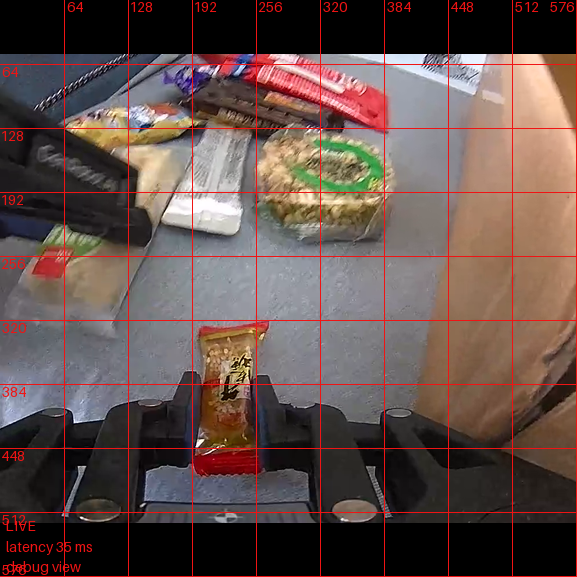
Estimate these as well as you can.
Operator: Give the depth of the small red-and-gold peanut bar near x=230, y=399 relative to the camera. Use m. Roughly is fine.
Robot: 0.12 meters
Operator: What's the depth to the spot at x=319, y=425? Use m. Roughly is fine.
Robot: 0.09 meters
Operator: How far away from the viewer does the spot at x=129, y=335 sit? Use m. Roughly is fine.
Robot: 0.18 meters
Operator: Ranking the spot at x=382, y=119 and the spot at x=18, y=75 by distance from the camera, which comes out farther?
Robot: the spot at x=382, y=119
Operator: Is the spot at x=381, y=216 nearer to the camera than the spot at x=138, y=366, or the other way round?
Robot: the spot at x=138, y=366
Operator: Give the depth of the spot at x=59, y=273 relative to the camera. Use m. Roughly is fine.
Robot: 0.16 meters
